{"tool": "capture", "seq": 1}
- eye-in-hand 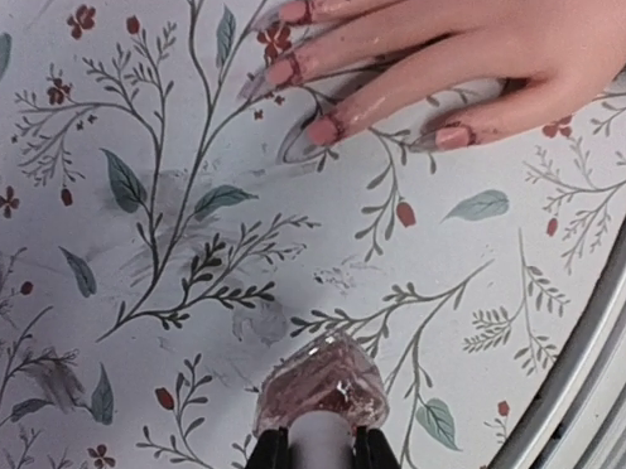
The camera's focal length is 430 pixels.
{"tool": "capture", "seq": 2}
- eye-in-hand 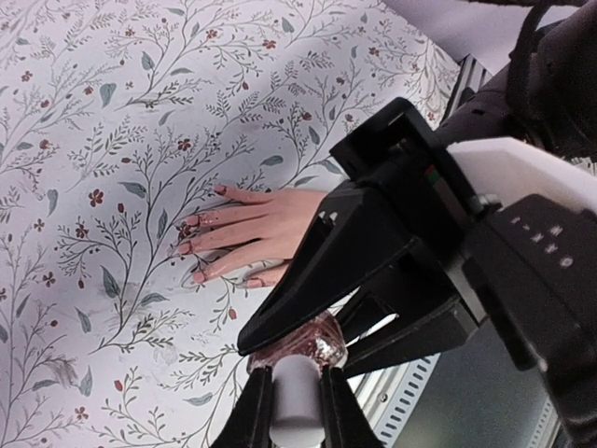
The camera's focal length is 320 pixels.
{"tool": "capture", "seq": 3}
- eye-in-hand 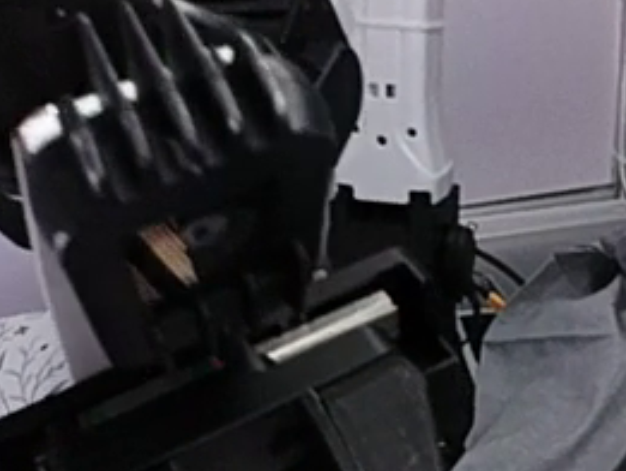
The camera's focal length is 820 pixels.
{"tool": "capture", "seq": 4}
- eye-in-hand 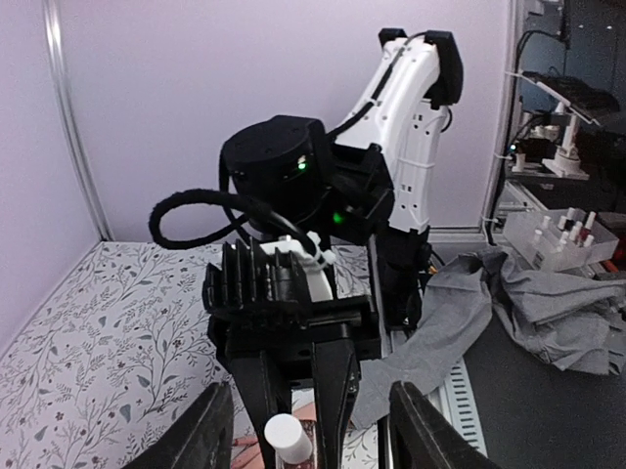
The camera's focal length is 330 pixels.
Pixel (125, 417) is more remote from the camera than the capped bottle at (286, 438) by 26 cm.
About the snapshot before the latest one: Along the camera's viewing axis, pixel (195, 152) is 9 cm out.
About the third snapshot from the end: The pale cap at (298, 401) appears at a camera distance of 7 cm.
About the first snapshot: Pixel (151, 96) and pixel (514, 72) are 15 cm apart.
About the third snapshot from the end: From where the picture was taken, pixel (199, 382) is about 26 cm away.
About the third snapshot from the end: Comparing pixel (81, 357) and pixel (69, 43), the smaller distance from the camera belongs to pixel (81, 357).
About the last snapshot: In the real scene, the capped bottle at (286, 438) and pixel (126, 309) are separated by 58 cm, point to point.
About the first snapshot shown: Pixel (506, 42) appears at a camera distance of 14 cm.
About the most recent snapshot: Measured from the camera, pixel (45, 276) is 61 cm away.
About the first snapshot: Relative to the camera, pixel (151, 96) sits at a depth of 17 cm.
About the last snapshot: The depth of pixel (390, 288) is 56 cm.
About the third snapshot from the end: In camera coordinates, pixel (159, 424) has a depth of 24 cm.
